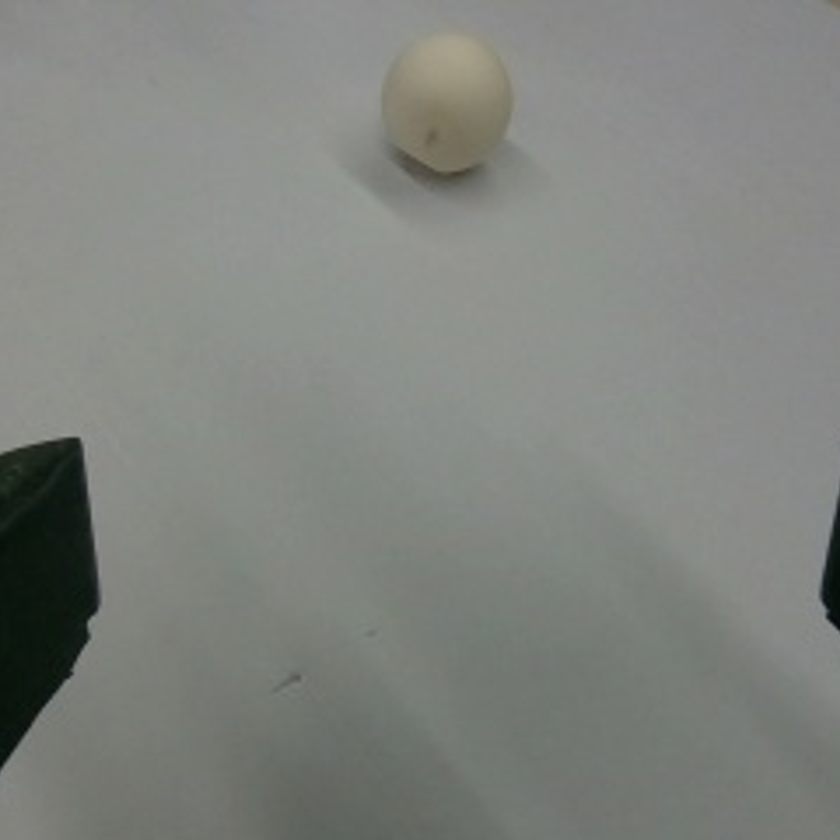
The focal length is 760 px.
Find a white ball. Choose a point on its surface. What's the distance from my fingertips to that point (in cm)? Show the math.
Where the fingertips would meet: pixel (453, 477), depth: about 11.2 cm
White ball: pixel (449, 92), depth: about 21.5 cm
Ahead = object depth - fingertip depth = 21.5 - 11.2 = 10.3 cm
Right of the fingertips: about 0.7 cm
Down from the fingertips: about -10.1 cm
Straight-line distance = sqrt(ahead^2 + right^2 + down^2) = sqrt(10.3^2 + 0.7^2 + (-10.1)^2) = 14.4 cm
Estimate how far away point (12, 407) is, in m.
0.174
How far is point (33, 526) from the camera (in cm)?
7.5
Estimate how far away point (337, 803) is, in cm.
13.6
